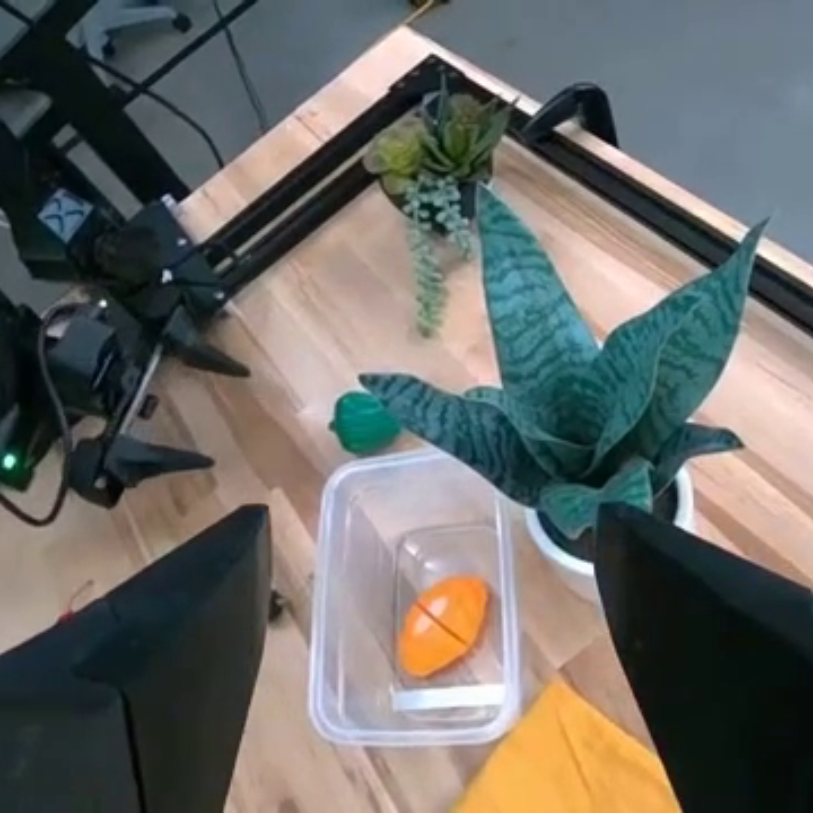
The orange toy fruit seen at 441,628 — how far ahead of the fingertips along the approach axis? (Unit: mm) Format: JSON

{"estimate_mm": 293}

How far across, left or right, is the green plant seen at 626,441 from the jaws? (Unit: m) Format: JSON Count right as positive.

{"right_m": 0.11}

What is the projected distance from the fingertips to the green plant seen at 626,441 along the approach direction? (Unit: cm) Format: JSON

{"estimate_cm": 23}

